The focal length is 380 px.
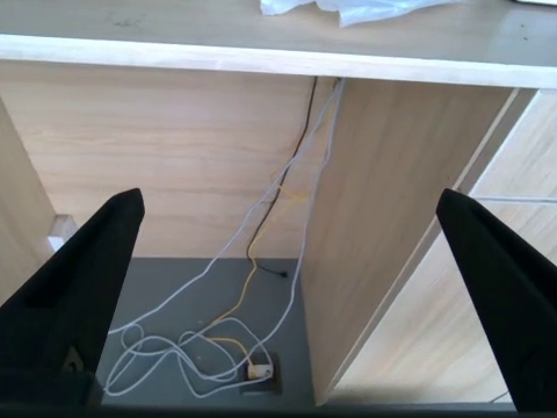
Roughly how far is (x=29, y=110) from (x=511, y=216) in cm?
92.6

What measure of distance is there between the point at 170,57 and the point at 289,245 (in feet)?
3.226

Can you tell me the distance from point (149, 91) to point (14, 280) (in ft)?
1.744

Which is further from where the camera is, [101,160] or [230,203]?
[230,203]

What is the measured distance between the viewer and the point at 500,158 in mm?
369

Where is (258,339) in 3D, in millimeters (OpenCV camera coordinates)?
(-57, 373, 1095)

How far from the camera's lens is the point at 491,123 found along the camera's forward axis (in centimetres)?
37.0

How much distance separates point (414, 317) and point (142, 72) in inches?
27.38

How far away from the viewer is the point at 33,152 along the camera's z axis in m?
0.917

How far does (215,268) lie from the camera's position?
1.223 m

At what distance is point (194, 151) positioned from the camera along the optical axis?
0.946 m

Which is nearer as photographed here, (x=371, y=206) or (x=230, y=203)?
(x=371, y=206)

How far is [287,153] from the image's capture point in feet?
3.160

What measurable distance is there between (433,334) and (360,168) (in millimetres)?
313

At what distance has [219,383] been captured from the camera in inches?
40.00

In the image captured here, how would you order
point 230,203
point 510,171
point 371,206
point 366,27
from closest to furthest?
point 366,27 < point 510,171 < point 371,206 < point 230,203

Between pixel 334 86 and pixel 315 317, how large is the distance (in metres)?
0.587

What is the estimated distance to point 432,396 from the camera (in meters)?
0.919

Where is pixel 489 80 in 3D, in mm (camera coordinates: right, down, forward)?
(162, -98, 305)

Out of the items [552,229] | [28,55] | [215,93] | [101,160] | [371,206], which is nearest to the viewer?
[28,55]

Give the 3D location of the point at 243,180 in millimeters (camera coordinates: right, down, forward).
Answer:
(-93, -72, 1021)

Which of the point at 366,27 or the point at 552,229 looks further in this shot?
the point at 552,229

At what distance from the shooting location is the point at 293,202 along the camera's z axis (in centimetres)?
108.5
